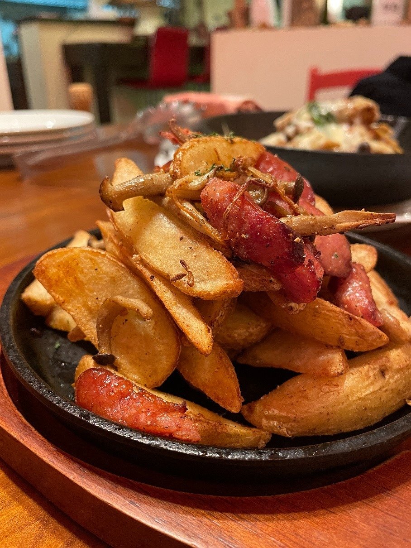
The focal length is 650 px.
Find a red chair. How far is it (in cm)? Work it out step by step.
Pixel: (335, 79)
Edge pixels: (308, 85), (380, 70)
Size in the image = sqrt((380 - 308)^2 + (85 - 70)^2) = 74 px
Physical size ≈ 36.0 cm
Distance = focal length * physical size / size in the image = 650 * 36.0 / 74 = 316.2 cm
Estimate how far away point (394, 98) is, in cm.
258.2
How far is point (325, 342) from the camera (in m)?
0.888
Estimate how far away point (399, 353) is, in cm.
89.2
